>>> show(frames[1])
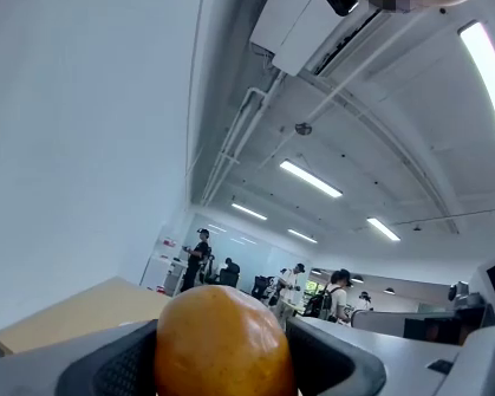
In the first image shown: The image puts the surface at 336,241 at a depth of 568.6 cm.
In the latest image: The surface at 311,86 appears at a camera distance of 200.4 cm.
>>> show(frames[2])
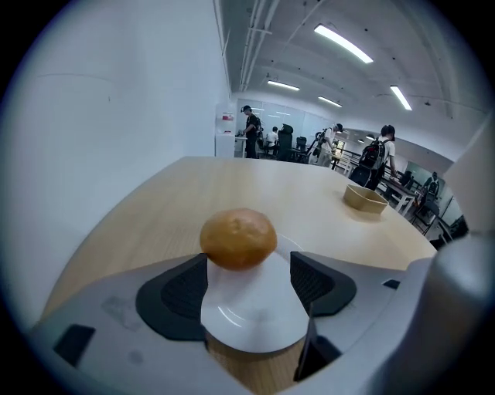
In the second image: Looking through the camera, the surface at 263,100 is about 372.2 cm away.
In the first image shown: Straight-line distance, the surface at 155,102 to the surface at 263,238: 501.0 cm.
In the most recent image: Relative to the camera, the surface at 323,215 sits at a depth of 24.1 cm.
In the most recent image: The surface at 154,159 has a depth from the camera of 34.7 cm.
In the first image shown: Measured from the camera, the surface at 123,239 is 92.8 cm away.
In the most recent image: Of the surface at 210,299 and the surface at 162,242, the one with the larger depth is the surface at 162,242.
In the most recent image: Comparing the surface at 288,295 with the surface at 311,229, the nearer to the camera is the surface at 288,295.
